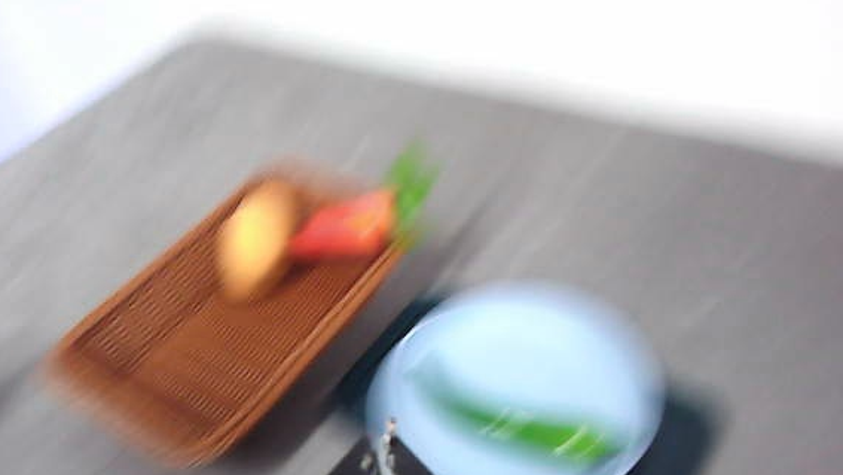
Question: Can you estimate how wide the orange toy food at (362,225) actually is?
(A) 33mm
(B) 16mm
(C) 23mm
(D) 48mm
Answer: D

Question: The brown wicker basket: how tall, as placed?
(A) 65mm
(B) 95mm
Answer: A

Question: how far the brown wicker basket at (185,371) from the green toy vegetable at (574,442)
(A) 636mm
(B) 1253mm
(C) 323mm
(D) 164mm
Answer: C

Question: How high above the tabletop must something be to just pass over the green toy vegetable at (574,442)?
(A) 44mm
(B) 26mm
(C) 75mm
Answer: B

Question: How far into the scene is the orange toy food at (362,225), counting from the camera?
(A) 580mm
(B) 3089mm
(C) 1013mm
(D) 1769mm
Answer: A

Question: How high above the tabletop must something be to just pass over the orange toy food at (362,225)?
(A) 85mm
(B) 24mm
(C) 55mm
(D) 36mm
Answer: A

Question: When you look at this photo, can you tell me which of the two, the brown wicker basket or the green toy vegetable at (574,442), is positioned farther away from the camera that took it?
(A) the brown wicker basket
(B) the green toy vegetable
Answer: A

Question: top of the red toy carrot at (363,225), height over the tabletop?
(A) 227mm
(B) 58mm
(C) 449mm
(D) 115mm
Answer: D

